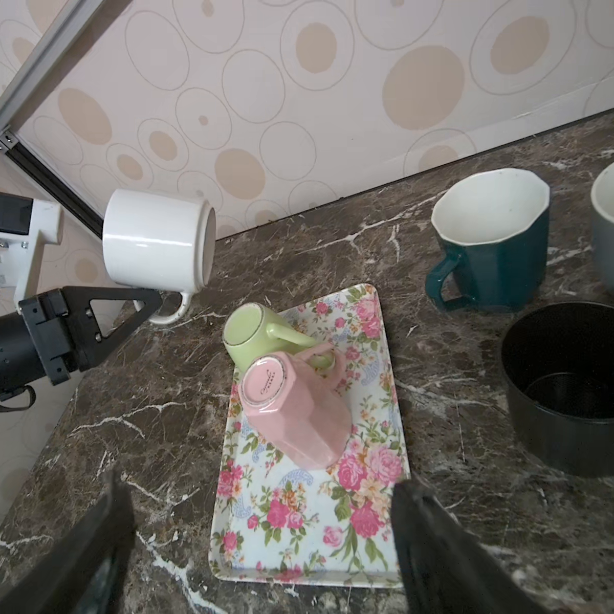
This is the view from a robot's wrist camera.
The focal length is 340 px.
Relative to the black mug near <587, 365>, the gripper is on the left.
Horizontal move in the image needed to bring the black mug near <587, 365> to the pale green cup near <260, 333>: left.
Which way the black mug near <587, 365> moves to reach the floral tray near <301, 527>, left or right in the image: left.
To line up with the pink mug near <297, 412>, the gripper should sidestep right.
